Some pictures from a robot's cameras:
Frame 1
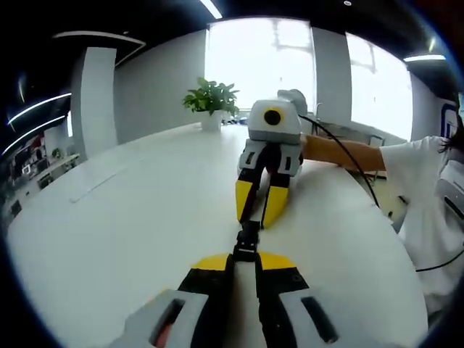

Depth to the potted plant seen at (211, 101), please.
858mm
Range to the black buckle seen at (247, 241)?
133mm
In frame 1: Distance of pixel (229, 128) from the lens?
965mm
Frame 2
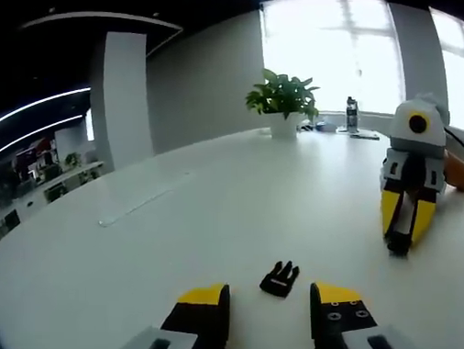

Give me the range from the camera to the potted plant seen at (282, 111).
883mm
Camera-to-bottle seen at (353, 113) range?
1030mm
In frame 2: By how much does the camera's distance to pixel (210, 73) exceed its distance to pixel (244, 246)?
2513mm
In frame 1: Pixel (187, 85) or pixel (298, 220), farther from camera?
pixel (187, 85)
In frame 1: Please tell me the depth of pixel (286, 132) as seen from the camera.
175mm
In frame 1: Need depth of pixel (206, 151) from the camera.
451mm
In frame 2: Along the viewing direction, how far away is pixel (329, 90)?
2036mm
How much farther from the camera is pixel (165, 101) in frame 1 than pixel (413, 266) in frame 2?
2206mm
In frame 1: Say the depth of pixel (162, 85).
2164mm
